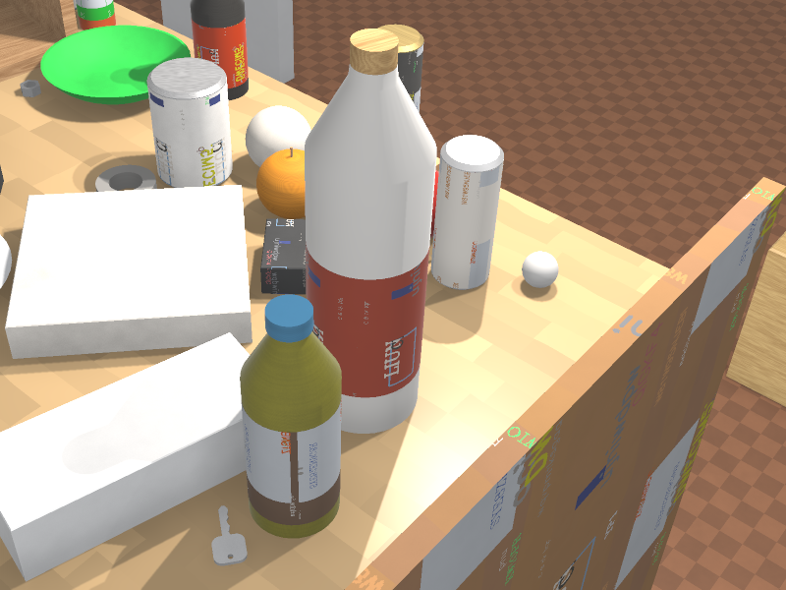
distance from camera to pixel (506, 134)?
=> 278.4 centimetres
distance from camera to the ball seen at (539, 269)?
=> 96.3 centimetres
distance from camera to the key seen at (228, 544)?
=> 75.9 centimetres
